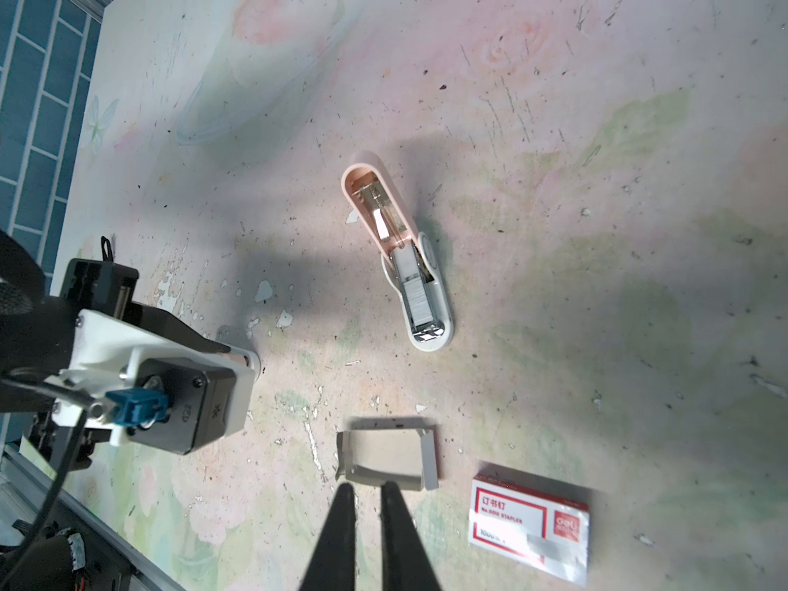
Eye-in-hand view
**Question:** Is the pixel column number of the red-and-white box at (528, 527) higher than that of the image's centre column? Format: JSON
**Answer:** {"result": "yes"}

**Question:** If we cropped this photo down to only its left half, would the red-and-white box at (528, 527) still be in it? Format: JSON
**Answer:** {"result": "no"}

